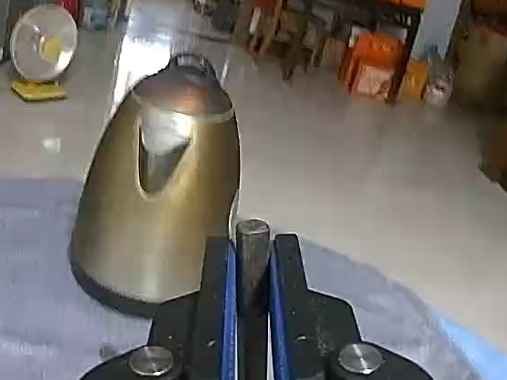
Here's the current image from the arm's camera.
Does hugging the left side of the frame give more or less clearance from the kettle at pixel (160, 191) than hugging the right side? -> Less.
Does moving the kettle to the image centre require increasing its x-coordinate? -> Yes.
